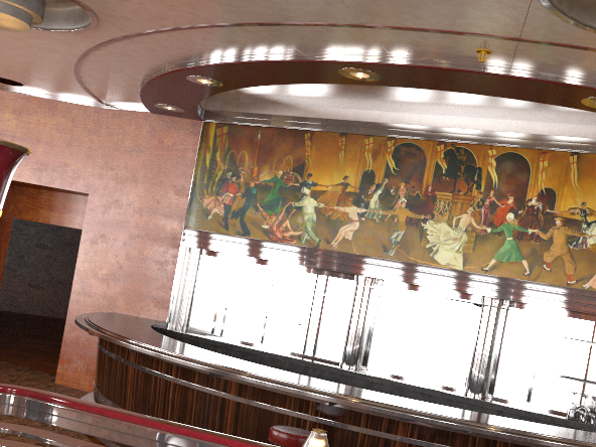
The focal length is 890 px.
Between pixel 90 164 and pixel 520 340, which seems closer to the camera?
pixel 520 340

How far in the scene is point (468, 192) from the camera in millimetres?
9424

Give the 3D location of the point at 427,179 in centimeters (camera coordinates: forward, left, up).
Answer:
(964, -138, 46)

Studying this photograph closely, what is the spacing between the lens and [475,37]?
611 cm

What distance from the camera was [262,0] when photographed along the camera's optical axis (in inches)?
240

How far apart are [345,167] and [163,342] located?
3.25 m

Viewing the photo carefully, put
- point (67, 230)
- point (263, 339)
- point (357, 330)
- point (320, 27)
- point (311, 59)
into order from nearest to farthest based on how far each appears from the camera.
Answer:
point (320, 27) < point (311, 59) < point (357, 330) < point (263, 339) < point (67, 230)

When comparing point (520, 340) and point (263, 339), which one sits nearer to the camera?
point (520, 340)

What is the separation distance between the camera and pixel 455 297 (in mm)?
9511

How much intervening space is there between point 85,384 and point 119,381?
9.91 ft

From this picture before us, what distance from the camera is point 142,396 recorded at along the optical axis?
7.74 metres

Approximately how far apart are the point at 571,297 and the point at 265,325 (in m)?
3.52

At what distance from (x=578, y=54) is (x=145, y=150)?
6181 mm

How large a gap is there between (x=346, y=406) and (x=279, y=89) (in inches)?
167

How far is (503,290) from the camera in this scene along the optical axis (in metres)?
9.07

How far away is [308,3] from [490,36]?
122cm

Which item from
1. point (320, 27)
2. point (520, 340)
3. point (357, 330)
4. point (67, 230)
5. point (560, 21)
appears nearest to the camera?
point (560, 21)

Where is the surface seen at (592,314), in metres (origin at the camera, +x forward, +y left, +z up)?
(8.83, -2.88, -0.90)

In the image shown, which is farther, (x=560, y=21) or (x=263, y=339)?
(x=263, y=339)

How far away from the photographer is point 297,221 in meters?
10.3

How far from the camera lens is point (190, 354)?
7.28 m

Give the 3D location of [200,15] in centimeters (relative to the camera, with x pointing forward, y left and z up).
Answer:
(670, 72, 153)

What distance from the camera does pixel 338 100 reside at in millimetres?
9738
